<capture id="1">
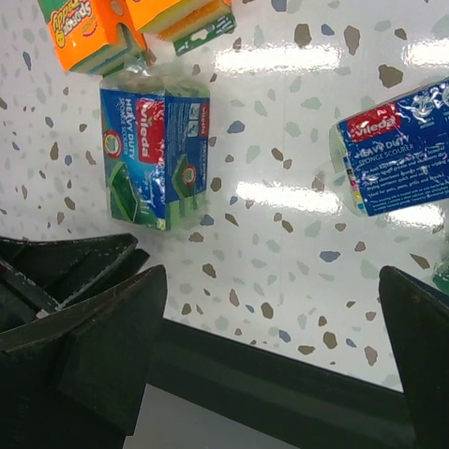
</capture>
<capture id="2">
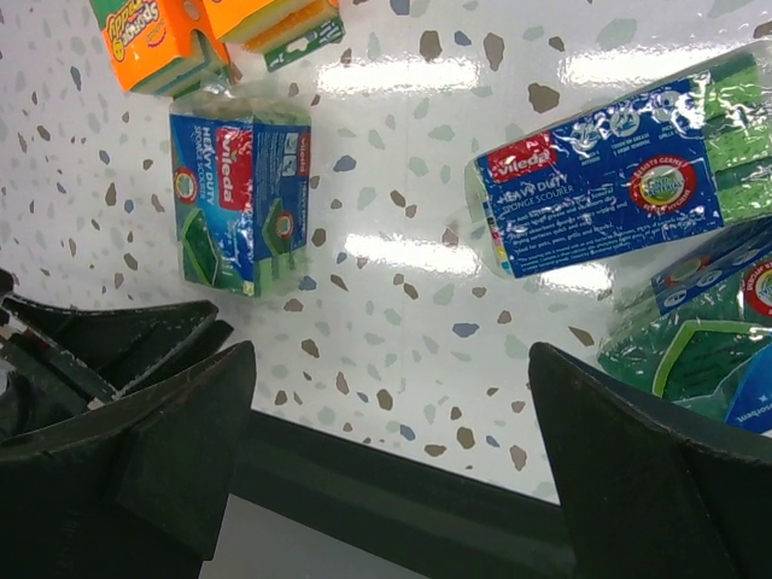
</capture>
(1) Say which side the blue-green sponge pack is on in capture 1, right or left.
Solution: left
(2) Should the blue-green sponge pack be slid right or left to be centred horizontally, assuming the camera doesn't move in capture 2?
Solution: right
